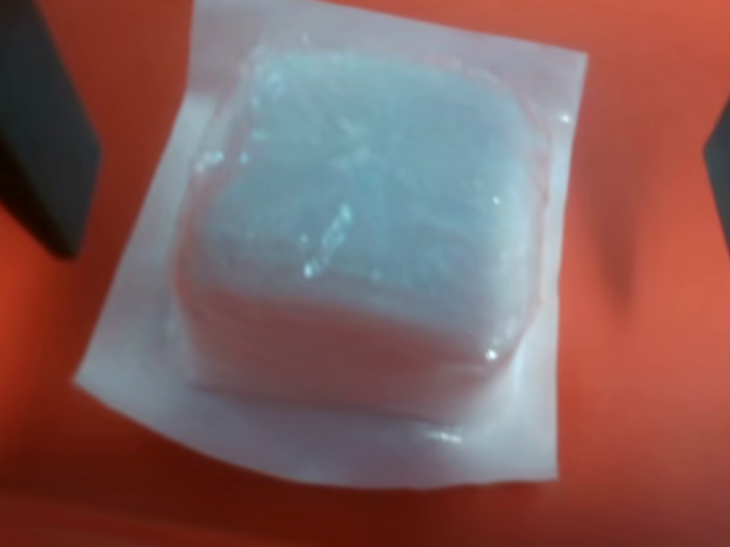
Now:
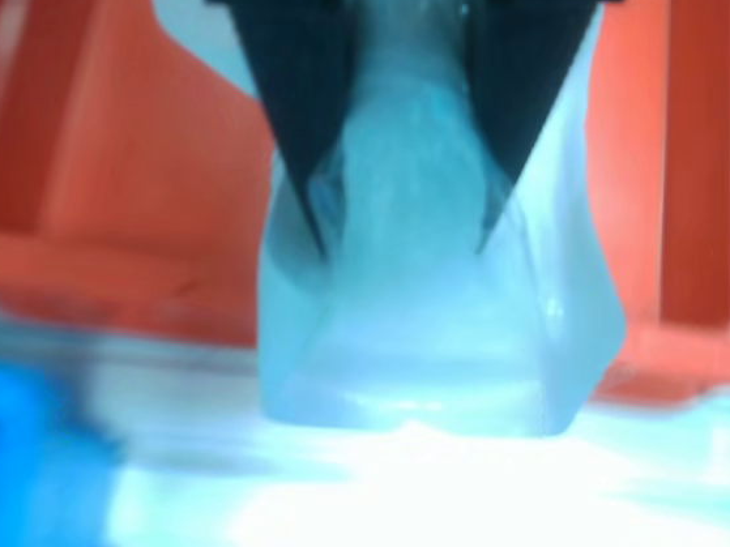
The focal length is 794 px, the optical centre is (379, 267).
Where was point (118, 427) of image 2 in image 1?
out of view
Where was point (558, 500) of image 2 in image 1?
out of view
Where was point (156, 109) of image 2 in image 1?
out of view
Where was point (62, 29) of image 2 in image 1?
out of view
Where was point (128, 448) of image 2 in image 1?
out of view
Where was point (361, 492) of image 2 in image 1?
out of view
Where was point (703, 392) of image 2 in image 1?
out of view
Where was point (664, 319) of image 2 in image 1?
out of view
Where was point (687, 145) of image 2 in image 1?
out of view
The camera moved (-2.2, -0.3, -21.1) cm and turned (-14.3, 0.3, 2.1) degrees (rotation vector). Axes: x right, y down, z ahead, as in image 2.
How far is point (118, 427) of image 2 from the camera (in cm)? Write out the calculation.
Same point in image 1: out of view, so can't triangulate
Estimated depth ≈ 30.9 cm
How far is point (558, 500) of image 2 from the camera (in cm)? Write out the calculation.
Same point in image 1: out of view, so can't triangulate
Estimated depth ≈ 31.1 cm
